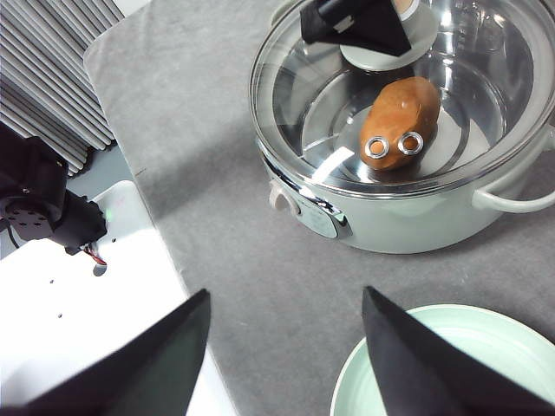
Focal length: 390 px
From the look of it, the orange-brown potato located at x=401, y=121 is 13.0 in from the camera.
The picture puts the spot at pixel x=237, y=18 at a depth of 23.9 in.
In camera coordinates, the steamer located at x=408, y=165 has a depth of 14.5 in.
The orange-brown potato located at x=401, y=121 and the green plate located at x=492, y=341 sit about 7.8 in from each other.
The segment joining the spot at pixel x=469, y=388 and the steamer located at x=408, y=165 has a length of 12.4 in.
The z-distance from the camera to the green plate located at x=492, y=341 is 12.8 in.
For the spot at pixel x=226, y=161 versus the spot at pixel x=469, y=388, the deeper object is the spot at pixel x=226, y=161.
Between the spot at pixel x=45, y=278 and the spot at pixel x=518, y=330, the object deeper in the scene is the spot at pixel x=45, y=278.
